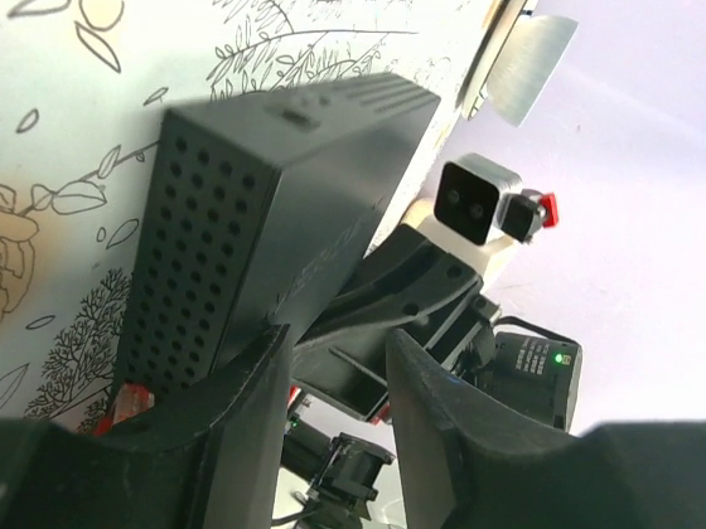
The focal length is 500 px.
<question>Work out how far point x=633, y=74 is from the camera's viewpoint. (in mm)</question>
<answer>The depth is 634 millimeters.</answer>
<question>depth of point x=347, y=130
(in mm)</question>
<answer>Looks like 126 millimeters.</answer>
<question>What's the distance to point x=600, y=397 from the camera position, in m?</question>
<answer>I'd say 0.763 meters.</answer>
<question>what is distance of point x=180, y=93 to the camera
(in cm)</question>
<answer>Around 9.1 centimeters.</answer>
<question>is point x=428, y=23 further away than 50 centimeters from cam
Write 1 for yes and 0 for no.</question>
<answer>0</answer>
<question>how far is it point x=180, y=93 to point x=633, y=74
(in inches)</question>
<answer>My estimate is 27.5 inches.</answer>
